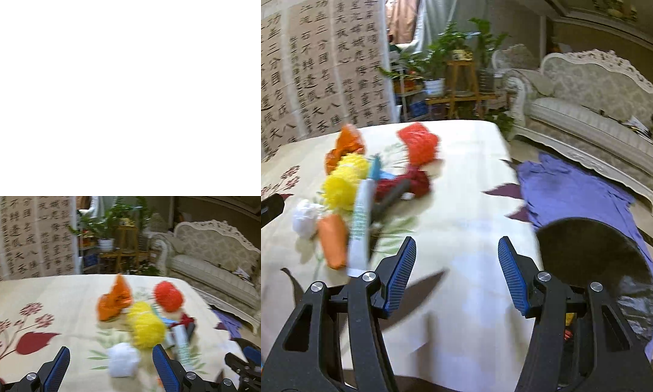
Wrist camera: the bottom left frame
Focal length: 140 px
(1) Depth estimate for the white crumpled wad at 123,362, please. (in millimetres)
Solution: It's about 154 mm away.
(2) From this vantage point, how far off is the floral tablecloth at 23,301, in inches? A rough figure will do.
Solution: 12 in, roughly.
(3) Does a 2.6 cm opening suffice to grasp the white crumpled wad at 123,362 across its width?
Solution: No
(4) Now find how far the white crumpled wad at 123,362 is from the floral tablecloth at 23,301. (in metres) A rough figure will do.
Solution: My estimate is 0.30 m.
